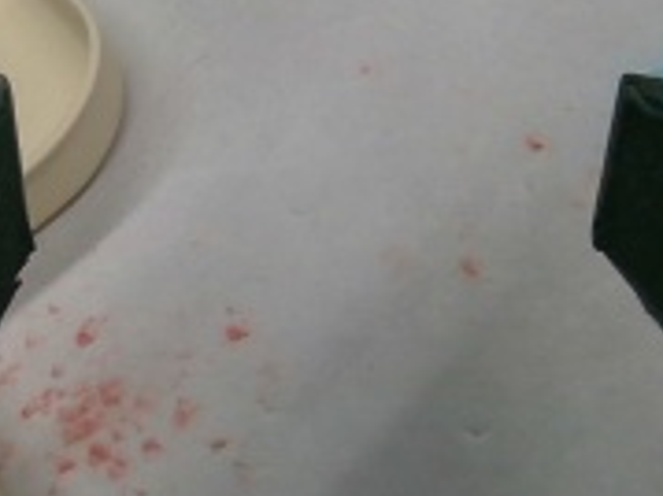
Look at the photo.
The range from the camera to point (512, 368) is 0.143 m.
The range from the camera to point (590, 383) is 0.139 m.
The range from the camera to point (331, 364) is 0.150 m.
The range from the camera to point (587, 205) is 0.153 m.
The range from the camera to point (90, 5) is 0.209 m.
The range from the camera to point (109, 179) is 0.180 m.
